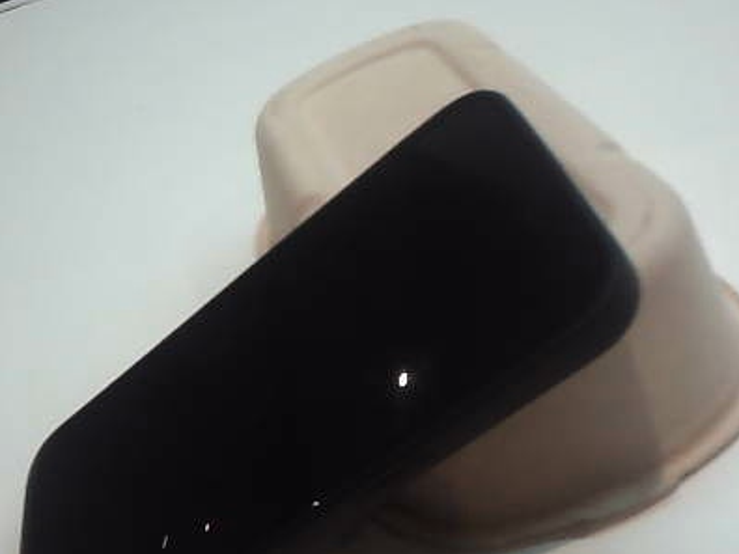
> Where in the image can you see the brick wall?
Not in this picture
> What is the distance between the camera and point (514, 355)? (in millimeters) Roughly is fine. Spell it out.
One hundred fifty-six millimetres
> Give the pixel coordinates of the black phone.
(327, 398)
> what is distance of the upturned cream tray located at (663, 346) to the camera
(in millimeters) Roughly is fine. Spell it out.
One hundred ninety millimetres
